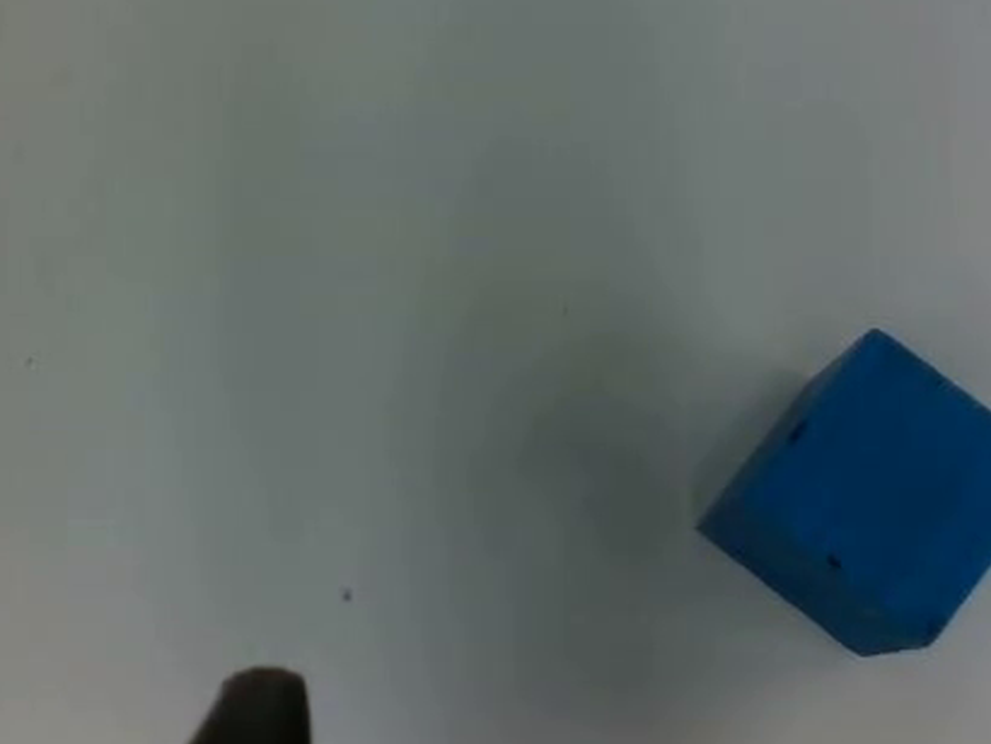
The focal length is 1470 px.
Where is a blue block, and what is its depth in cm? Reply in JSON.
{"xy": [883, 491], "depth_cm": 30.8}
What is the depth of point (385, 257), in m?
0.377
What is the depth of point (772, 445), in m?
0.334
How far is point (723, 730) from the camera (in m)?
0.347
